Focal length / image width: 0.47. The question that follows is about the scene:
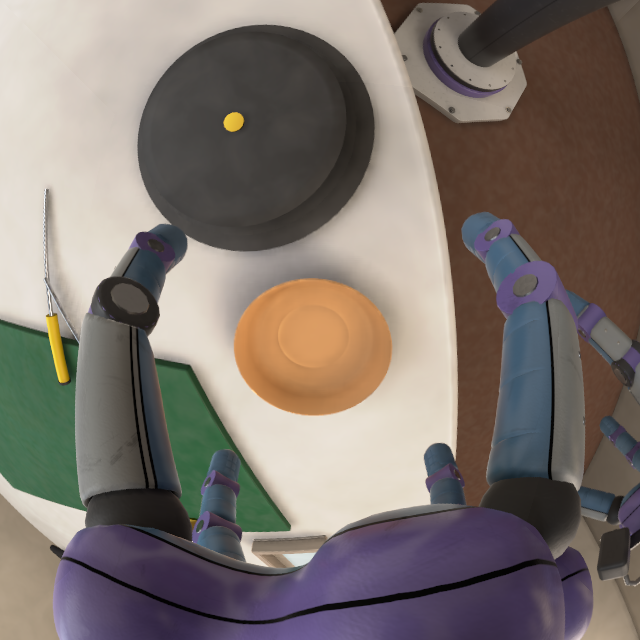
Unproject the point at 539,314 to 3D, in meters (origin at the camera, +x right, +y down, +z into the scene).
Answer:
(0.056, -0.001, 0.064)

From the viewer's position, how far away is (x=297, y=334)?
38.5cm

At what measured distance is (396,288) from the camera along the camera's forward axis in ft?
1.200

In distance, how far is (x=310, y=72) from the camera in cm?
21.9

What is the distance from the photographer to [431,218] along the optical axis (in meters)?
0.329

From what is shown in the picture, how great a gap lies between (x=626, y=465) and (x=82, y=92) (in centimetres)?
316.3

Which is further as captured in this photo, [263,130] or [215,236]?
[215,236]

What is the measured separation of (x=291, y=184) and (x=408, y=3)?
116.0cm

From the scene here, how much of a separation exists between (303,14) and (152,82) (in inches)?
7.84

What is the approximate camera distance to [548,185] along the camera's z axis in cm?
91.7

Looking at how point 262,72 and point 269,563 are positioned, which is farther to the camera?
point 269,563

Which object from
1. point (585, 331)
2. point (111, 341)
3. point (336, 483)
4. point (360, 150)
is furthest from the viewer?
point (336, 483)

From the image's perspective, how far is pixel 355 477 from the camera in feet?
1.699

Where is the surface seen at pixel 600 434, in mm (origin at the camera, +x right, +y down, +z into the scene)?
(2256, 921, 1576)

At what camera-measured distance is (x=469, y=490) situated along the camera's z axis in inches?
67.04

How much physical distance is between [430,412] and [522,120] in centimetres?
116.9

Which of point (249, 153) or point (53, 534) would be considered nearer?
point (249, 153)

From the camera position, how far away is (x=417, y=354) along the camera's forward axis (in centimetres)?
40.5

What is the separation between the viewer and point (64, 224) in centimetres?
32.2

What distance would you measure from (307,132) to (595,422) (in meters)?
2.587

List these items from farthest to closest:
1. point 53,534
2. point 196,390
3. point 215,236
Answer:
point 53,534 > point 196,390 > point 215,236

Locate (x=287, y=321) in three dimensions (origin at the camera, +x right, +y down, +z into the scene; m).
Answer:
(-0.041, 0.002, 0.377)

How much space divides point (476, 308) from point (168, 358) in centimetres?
114.9
